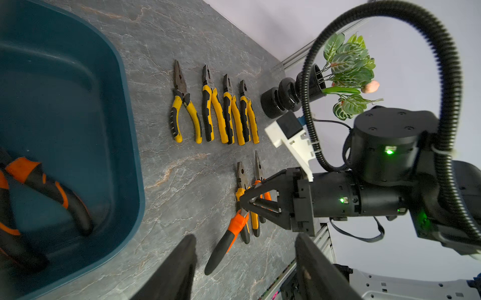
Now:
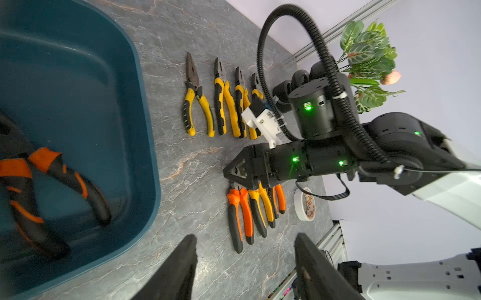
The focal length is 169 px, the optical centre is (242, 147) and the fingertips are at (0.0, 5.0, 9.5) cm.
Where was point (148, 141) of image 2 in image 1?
[133, 150]
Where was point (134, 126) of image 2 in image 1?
[118, 135]
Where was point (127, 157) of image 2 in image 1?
[111, 166]
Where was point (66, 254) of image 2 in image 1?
[44, 266]
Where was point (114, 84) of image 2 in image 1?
[98, 92]
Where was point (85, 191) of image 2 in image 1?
[66, 201]
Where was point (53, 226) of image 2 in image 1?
[30, 238]
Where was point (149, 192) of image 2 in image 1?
[133, 201]
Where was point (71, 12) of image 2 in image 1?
[54, 22]
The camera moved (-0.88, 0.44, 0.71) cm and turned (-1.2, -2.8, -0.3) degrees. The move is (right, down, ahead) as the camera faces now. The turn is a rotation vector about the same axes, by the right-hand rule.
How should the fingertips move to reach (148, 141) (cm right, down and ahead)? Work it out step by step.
In image 1: (133, 150)
Lens distortion: small
With the camera's turn undone = (133, 150) rotated by (1.2, 2.8, 0.3) degrees = (144, 146)
Disparity in y = 146 - 141 = 5 px, too small to triangulate
Estimated depth ~ 19.1 cm
Right of the camera = (x - centre x) * depth / focal length = (148 - 242) * 19.1 / 169 = -10.6 cm
Down from the camera = (y - centre y) * depth / focal length = (141 - 147) * 19.1 / 169 = -0.7 cm
Offset = (right, down, depth) - fingertips = (-10.6, -0.7, 19.1) - (0.0, 5.0, 9.5) = (-10.6, -5.7, 9.6) cm
Would closing now pinch that exact spot? no
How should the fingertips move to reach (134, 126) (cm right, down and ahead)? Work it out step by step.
In image 1: (118, 135)
Lens distortion: small
With the camera's turn undone = (118, 135) rotated by (1.2, 2.8, 0.3) degrees = (130, 131)
Disparity in y = 131 - 126 = 5 px, too small to triangulate
Estimated depth ~ 21.1 cm
Right of the camera ~ -13.6 cm
Down from the camera ~ -2.5 cm
Offset = (right, down, depth) - fingertips = (-13.6, -2.5, 21.1) - (0.0, 5.0, 9.5) = (-13.6, -7.5, 11.6) cm
Would closing now pinch that exact spot? no
